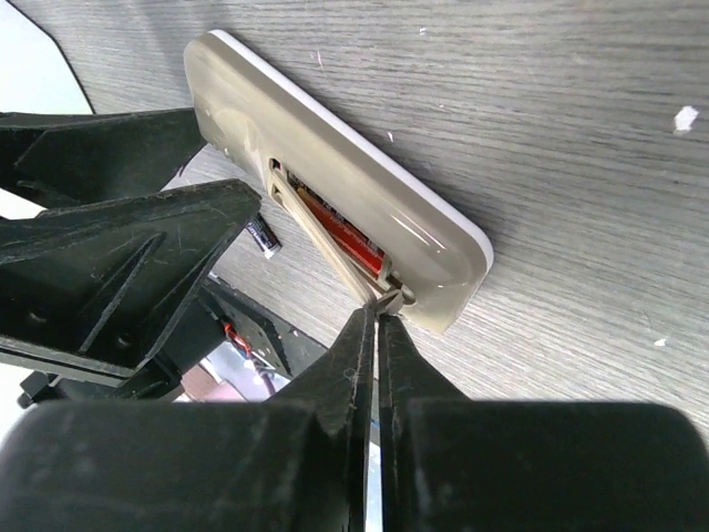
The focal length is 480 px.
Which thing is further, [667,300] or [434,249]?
[434,249]

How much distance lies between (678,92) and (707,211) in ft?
0.083

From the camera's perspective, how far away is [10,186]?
20.1 centimetres

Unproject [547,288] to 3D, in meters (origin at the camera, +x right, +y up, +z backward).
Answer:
(0.057, -0.007, -0.138)

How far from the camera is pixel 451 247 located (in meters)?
0.130

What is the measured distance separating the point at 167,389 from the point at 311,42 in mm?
336

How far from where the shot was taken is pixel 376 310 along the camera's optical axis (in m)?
0.143

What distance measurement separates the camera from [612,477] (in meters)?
0.030

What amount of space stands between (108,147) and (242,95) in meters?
0.080

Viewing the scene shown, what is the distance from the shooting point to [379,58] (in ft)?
0.426

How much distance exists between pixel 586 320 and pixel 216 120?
14.7 cm

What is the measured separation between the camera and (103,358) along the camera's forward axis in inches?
6.82

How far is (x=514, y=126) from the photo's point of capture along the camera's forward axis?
0.367ft

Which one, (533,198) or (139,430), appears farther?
(533,198)

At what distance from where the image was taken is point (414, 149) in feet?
0.467

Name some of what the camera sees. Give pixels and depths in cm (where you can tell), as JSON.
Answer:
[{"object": "battery cover", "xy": [326, 244]}, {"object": "remote control", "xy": [346, 177], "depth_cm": 14.5}]

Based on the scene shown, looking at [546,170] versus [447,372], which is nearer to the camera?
[546,170]

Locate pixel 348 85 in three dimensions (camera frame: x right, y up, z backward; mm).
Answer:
(-2, 55, -146)
